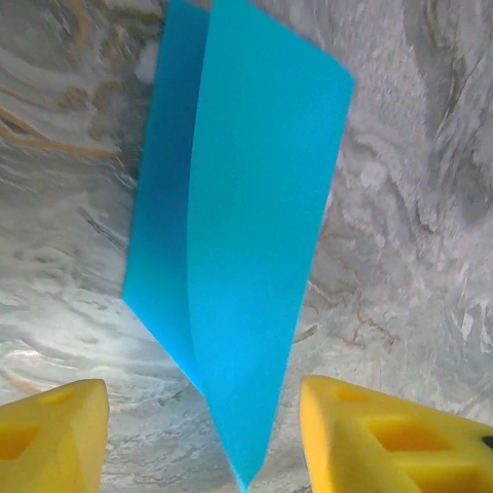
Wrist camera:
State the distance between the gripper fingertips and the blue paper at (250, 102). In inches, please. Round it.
4in.
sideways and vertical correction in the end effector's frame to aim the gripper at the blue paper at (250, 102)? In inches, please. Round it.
Right 1in; up 2in.
